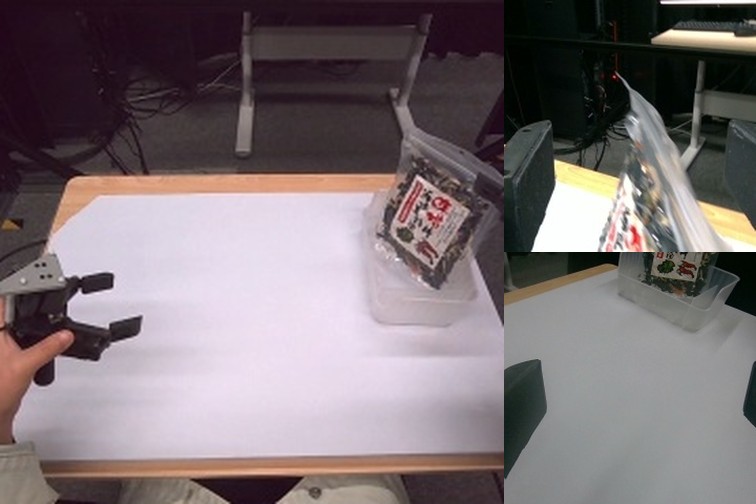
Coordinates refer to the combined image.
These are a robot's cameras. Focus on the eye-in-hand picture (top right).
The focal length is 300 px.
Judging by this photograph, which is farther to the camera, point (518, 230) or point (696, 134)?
point (696, 134)

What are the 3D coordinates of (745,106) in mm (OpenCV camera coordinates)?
(623, -104, 1630)

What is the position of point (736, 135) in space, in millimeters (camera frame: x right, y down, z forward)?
(34, 3, 97)

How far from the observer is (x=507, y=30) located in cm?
149.6

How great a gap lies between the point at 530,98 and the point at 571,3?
0.596 meters

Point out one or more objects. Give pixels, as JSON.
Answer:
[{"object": "packet", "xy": [653, 228]}]

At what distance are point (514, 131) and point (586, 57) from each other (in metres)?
0.633

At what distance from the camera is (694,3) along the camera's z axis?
150.5cm

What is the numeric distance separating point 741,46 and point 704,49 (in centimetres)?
13.4

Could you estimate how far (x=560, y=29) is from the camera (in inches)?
61.69

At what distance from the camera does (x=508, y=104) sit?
163.9 centimetres

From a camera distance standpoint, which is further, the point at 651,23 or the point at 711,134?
the point at 711,134

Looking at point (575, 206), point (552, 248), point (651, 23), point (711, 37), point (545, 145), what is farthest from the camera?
point (651, 23)

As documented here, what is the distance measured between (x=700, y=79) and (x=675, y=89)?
46.0 centimetres

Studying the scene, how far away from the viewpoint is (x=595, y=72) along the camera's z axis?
2.008 metres

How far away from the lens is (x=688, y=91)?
207.1 centimetres

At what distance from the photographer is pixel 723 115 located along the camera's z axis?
1699 millimetres

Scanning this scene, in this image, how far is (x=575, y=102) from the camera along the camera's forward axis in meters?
1.790
